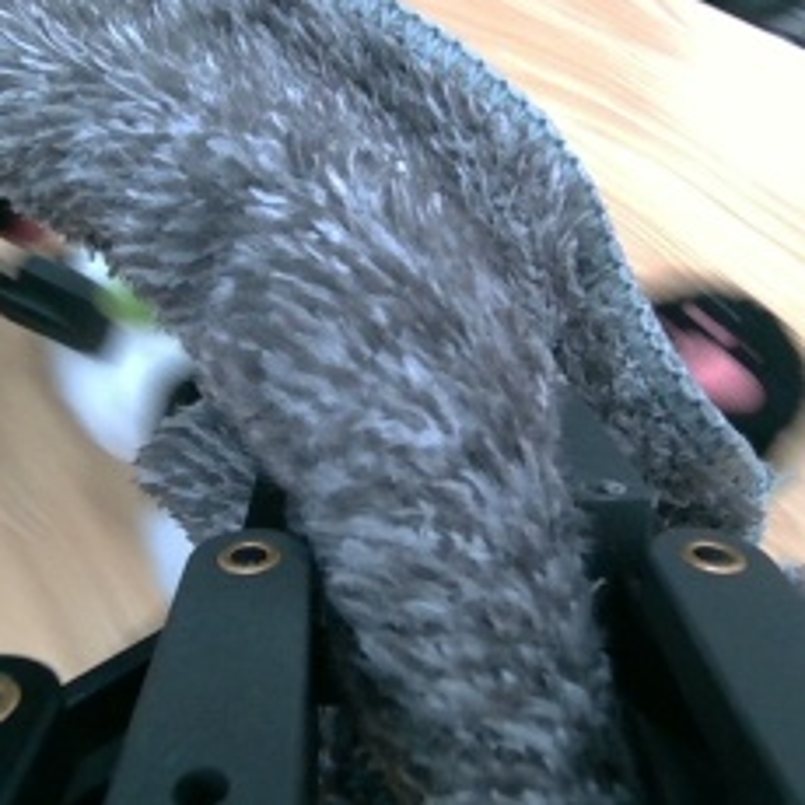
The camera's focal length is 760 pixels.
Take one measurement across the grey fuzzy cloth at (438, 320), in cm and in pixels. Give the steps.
Real size ≈ 7.6 cm
Edges: (155, 494), (606, 218)
Size in the image = √((606 - 155)² + (494 - 218)²) = 529 px
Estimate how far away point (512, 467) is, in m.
0.078
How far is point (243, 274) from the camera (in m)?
0.087
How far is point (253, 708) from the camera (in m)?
0.054
